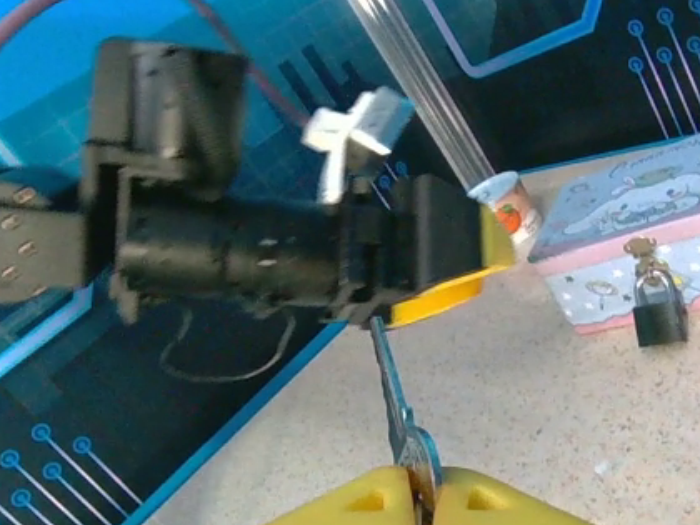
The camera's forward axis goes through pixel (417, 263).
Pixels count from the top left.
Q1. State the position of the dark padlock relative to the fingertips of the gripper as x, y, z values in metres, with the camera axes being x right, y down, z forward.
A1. (0.163, 0.001, 0.347)

